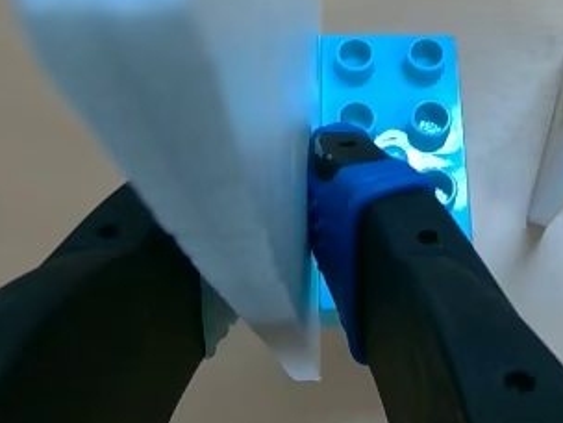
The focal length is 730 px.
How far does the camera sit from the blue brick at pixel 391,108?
Looks like 160 mm.
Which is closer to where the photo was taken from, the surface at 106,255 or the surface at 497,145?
The surface at 106,255 is closer to the camera.
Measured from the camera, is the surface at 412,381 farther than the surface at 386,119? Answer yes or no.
No.
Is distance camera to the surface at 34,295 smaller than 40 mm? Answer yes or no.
No.
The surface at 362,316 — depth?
Somewhere near 110 mm.
